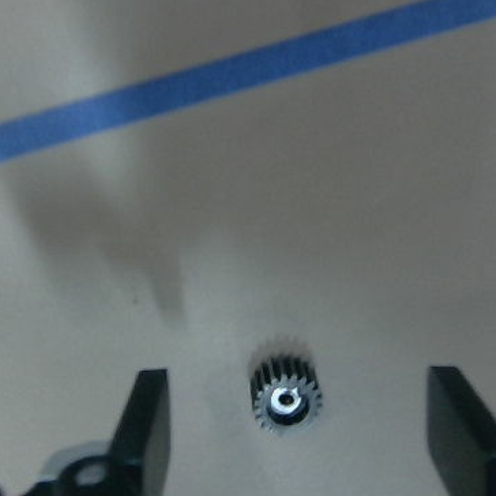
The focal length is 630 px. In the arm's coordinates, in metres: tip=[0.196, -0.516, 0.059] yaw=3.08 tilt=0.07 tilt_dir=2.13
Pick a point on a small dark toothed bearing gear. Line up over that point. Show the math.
Small dark toothed bearing gear: at (285, 387)
Spot straight below the gripper: (279, 316)
Offset right in the image ≈ 0.001 m
Offset up in the image ≈ -0.023 m
Image right, in the arm's axes = (cos(yaw), sin(yaw)) = (cos(3.08), sin(3.08)) = (-0.998, 0.062)
Image up, in the arm's axes = (-sin(yaw), cos(yaw)) = (-0.062, -0.998)
Move = offset right × image right + offset up × image up = 0.001 × (-0.998, 0.062) + (-0.023) × (-0.062, -0.998) = (0.000, 0.023) m
Target = tip + move = (0.196, -0.516) + (0.000, 0.023) = (0.196, -0.493) m
Length of the move = √(0.000² + 0.023²) = 0.023 m
Lined up to begin with (within 0.02 m)? 0.023 ≥ 0.02, so no
